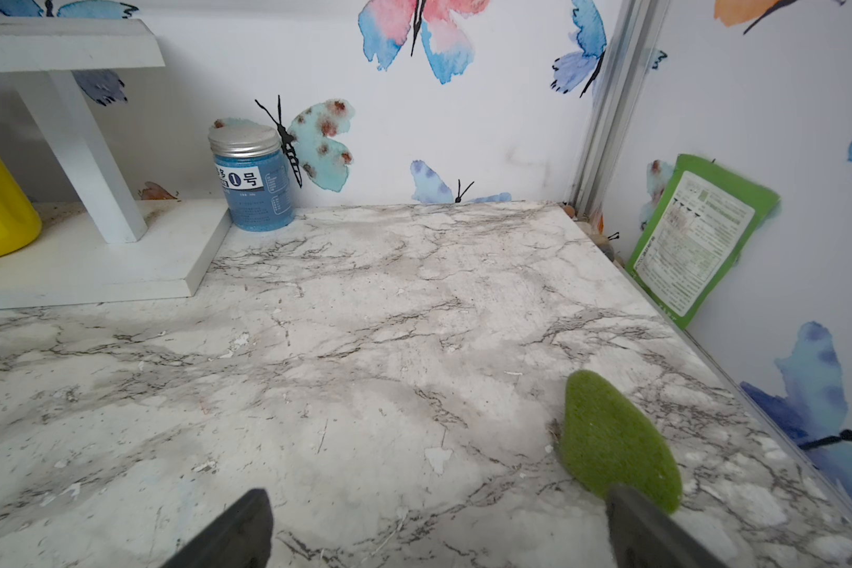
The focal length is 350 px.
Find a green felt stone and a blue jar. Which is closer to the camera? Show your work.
Green felt stone: pixel (614, 449), depth: about 17.9 cm
Blue jar: pixel (249, 160), depth: about 32.9 cm
Depths: 17.9 < 32.9
Closer to the camera: green felt stone
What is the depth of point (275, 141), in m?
0.342
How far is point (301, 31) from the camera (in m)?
0.344
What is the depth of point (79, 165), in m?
0.266
